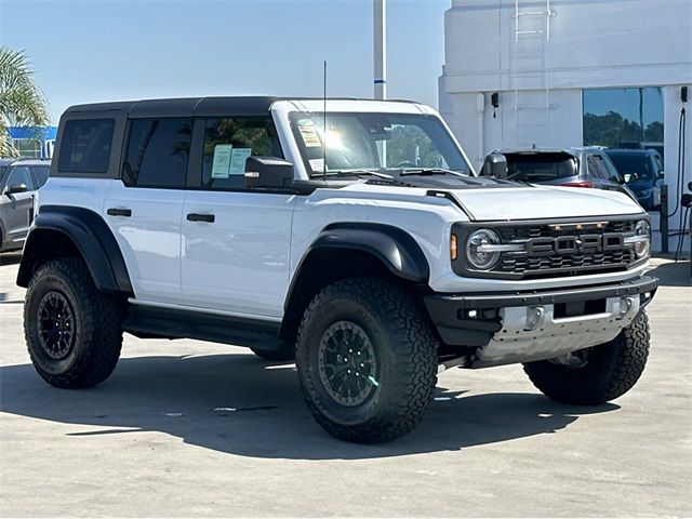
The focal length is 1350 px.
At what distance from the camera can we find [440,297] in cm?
734

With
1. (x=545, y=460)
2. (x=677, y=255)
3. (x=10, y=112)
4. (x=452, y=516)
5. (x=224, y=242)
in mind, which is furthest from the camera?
(x=10, y=112)

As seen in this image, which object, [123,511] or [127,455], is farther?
[127,455]

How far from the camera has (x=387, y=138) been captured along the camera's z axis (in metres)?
8.97

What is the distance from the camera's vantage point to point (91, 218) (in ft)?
31.2

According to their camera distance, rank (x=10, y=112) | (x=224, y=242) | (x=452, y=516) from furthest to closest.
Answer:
(x=10, y=112)
(x=224, y=242)
(x=452, y=516)

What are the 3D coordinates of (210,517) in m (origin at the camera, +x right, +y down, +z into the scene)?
(-0.61, 1.16, 6.07)

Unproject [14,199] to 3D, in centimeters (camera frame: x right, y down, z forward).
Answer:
(-528, -96, 2156)

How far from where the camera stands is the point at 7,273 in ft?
65.9

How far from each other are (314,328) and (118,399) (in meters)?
2.11

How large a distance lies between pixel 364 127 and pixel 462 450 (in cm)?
241

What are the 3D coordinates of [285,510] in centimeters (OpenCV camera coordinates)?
(-27, 115, 619)

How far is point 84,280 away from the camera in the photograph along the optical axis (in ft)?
31.1

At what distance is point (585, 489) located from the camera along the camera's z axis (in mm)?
6625

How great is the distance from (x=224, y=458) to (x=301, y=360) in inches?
33.7

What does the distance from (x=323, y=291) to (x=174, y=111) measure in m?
2.17

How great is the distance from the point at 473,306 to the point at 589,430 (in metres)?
1.37

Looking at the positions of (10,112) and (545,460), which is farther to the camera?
(10,112)

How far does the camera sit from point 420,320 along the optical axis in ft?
24.6

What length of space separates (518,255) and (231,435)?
2.00m

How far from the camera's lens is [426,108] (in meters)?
9.60

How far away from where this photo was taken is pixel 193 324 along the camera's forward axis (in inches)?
353

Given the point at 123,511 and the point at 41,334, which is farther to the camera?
the point at 41,334
